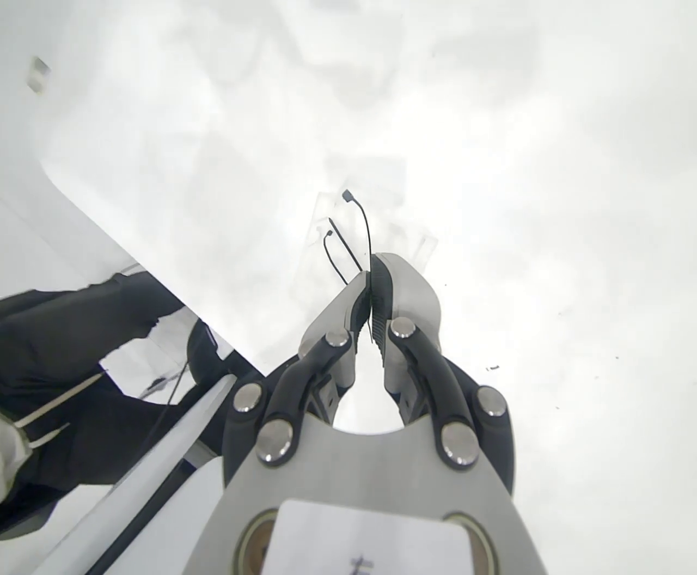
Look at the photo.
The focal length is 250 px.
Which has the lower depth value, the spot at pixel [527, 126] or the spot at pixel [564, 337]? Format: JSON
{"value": "spot at pixel [527, 126]"}
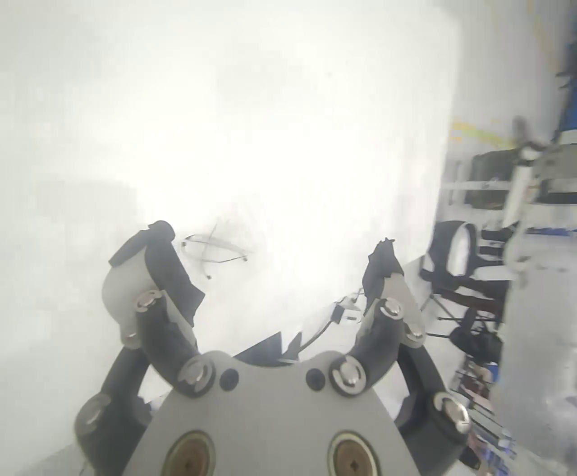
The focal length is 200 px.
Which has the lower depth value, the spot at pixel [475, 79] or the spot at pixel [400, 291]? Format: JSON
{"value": "spot at pixel [400, 291]"}
